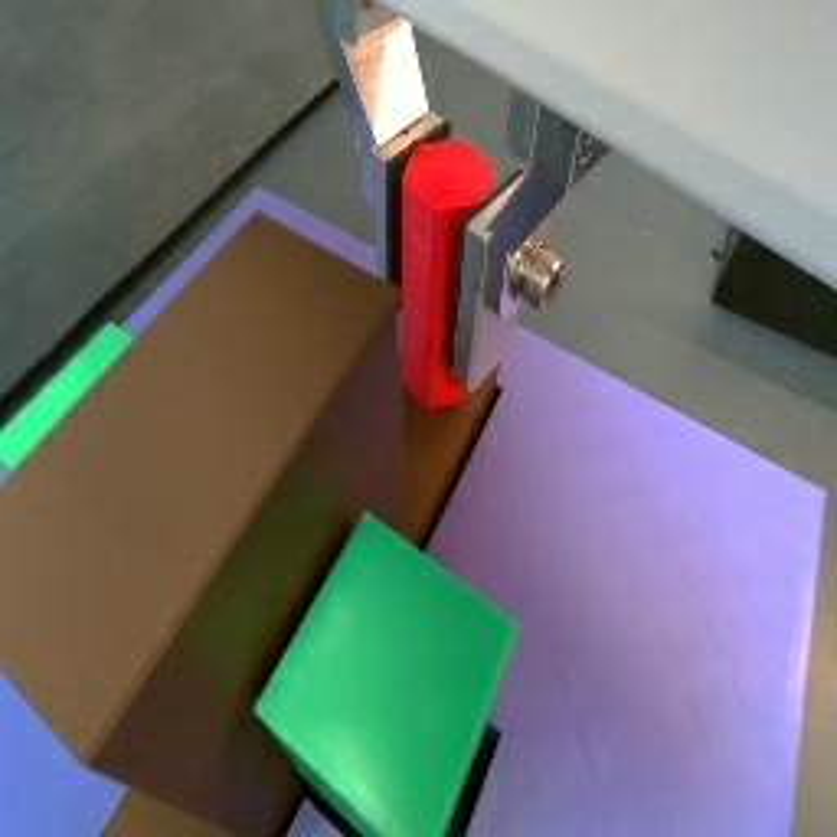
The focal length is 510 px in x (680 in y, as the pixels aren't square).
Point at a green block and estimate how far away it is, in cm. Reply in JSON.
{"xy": [380, 694], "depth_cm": 7.6}
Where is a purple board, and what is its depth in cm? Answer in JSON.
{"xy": [658, 573], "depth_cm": 14.1}
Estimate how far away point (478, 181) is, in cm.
12.1
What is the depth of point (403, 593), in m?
0.083
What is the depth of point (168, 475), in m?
0.065
